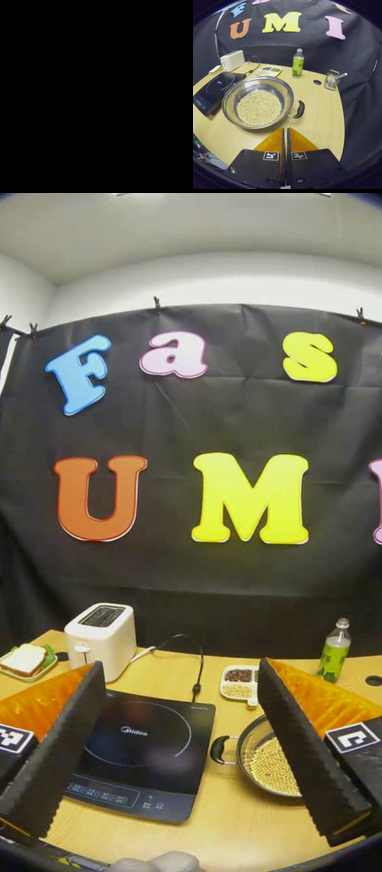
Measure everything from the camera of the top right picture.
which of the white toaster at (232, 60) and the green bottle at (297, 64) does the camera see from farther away The white toaster.
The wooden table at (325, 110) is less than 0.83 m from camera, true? Yep.
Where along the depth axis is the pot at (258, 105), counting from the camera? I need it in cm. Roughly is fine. 33 cm.
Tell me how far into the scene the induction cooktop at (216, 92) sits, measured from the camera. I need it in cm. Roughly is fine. 33 cm.
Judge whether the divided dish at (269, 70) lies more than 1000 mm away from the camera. Nope.
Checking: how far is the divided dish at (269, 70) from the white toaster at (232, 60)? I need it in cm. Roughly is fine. 36 cm.
